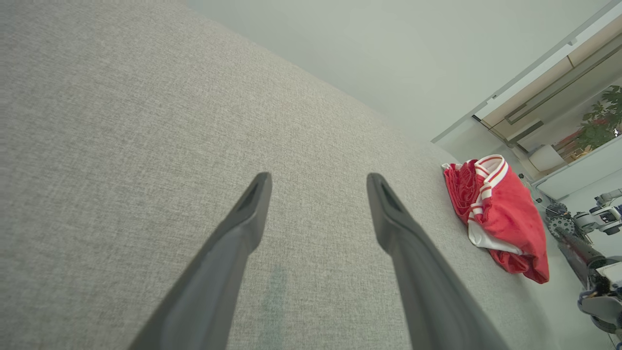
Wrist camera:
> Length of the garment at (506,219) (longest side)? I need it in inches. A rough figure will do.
7 inches.
